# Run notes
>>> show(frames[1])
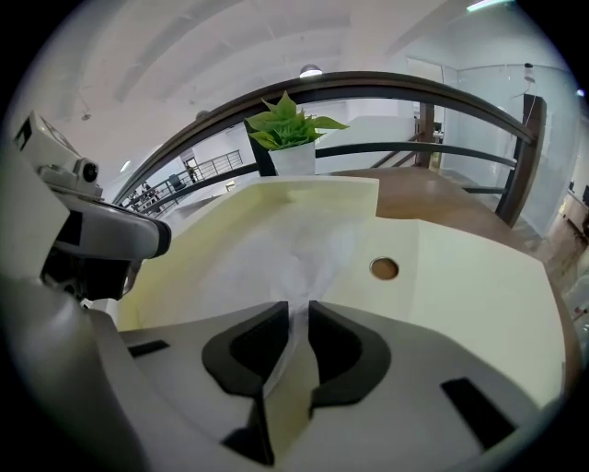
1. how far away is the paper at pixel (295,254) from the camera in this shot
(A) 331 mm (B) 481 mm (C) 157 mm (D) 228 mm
(C) 157 mm
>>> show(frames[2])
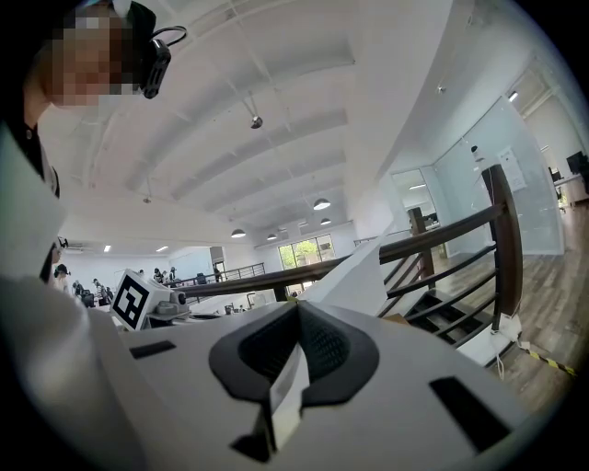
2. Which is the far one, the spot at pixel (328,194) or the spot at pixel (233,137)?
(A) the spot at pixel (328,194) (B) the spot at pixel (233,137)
(A) the spot at pixel (328,194)
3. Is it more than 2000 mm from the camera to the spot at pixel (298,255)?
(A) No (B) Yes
(B) Yes
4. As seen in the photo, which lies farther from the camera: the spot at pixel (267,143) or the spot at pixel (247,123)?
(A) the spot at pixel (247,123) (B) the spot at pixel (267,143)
(B) the spot at pixel (267,143)
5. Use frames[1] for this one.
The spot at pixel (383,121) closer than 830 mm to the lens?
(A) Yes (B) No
(B) No
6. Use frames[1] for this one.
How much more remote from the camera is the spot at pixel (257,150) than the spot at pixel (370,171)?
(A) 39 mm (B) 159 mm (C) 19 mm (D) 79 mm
(D) 79 mm
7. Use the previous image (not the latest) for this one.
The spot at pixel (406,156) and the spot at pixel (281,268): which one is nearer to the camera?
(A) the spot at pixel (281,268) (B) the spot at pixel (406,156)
(A) the spot at pixel (281,268)
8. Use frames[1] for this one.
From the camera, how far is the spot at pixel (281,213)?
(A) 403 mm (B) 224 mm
(B) 224 mm
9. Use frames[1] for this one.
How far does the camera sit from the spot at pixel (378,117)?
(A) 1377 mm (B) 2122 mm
(A) 1377 mm
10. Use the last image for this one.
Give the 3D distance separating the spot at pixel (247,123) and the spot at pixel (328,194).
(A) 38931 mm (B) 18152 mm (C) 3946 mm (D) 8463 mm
(C) 3946 mm
